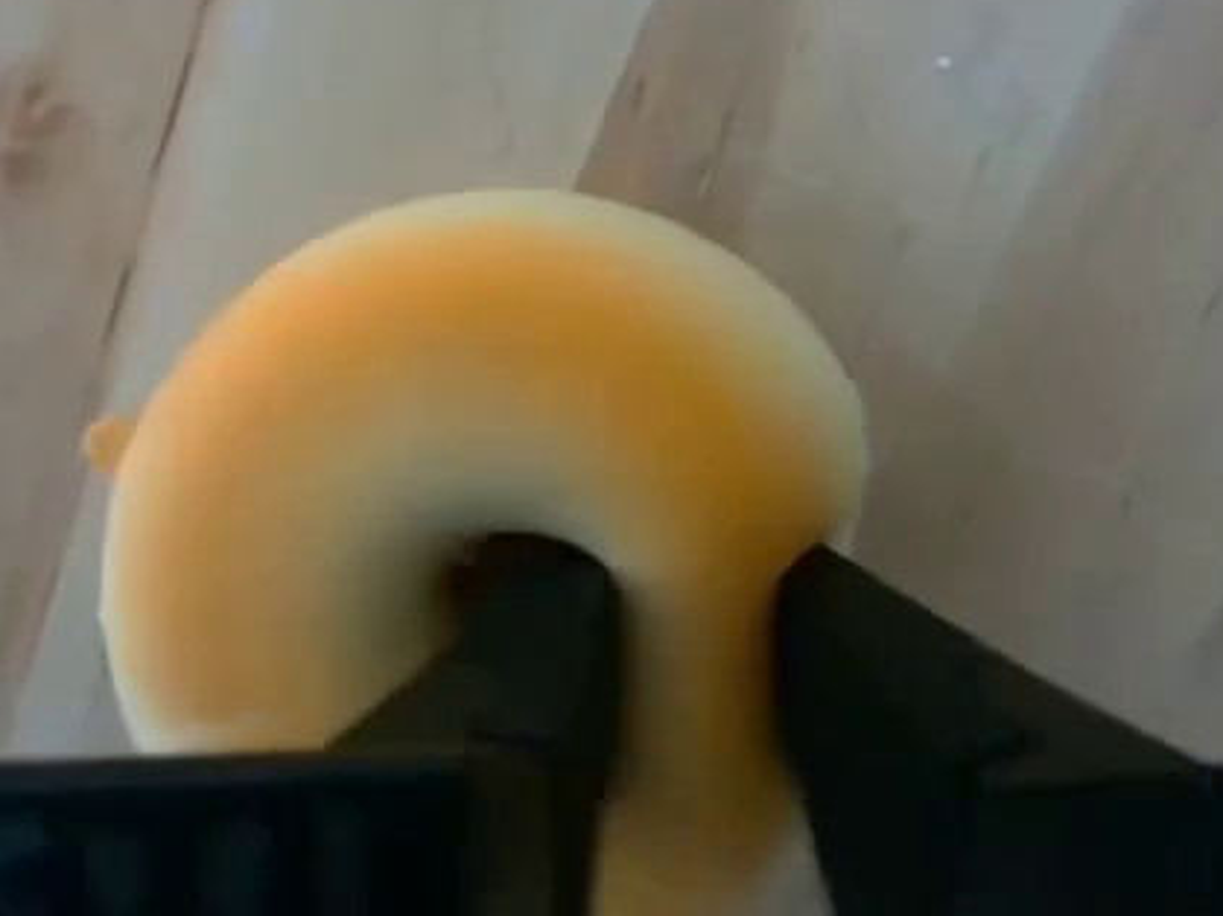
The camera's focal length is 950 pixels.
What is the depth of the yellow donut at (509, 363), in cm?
9.5
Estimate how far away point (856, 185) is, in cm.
10.6
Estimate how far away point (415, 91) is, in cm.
11.0
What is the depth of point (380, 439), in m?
0.09
